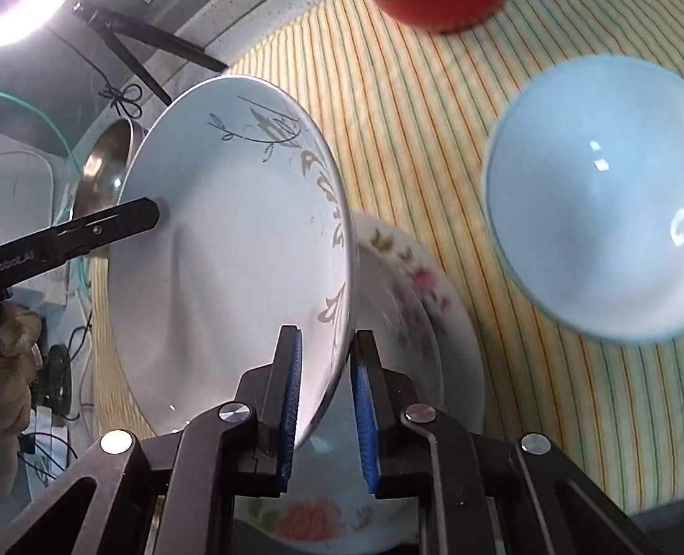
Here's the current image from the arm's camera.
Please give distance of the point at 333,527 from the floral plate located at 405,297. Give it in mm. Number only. 126
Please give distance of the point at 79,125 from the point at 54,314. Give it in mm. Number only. 364
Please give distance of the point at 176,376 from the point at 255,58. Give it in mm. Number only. 294
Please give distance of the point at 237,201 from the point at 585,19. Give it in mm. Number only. 227
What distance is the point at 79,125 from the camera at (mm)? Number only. 535
